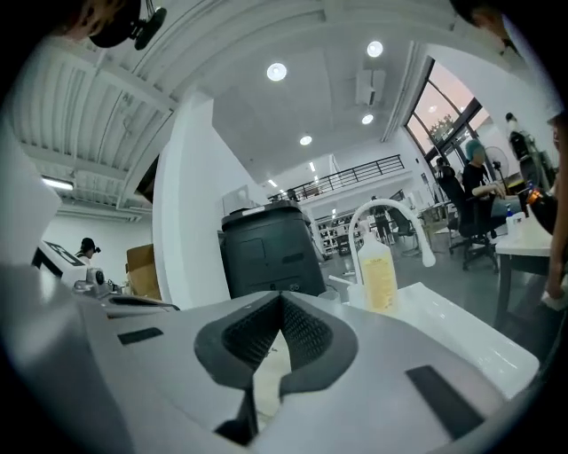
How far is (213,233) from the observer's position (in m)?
0.694

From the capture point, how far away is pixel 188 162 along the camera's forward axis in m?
0.606

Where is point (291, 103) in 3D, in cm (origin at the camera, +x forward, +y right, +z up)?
(287.3, 19.6, 334.3)

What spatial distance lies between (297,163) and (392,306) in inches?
210.66

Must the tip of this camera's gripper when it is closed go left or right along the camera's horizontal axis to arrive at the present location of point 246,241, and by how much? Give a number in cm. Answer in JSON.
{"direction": "left", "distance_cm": 20.9}

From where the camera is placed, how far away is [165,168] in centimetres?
61.2

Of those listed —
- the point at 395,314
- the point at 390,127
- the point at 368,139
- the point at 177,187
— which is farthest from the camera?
the point at 368,139

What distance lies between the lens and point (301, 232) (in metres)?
0.754

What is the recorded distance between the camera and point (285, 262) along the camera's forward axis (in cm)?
70.6

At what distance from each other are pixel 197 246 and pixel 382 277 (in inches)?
29.14

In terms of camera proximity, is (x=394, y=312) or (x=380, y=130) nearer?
(x=394, y=312)

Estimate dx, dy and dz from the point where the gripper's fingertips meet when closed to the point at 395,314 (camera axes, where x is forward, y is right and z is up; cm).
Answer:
(18.3, 34.1, -21.2)

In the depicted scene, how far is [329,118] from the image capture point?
3.317 m

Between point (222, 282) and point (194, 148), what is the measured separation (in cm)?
80.7

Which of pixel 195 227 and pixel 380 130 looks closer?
pixel 195 227

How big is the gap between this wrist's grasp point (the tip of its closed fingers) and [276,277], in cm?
63.2

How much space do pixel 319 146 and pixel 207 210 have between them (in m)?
4.866

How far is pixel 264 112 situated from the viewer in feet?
10.094

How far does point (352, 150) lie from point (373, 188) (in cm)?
166.2

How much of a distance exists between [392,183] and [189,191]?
16.743 ft

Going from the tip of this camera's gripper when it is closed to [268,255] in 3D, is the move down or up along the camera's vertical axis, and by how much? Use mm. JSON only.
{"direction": "down", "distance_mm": 108}

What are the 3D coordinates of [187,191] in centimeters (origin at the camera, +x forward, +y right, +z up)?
(57.9, -48.7, 17.8)

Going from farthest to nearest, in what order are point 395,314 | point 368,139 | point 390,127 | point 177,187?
1. point 368,139
2. point 390,127
3. point 177,187
4. point 395,314

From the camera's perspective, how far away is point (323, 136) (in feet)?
12.951

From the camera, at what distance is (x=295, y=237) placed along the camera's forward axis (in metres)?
0.733

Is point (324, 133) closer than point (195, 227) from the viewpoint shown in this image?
No

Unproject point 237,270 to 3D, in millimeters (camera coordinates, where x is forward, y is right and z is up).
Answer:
(739, -274, -256)
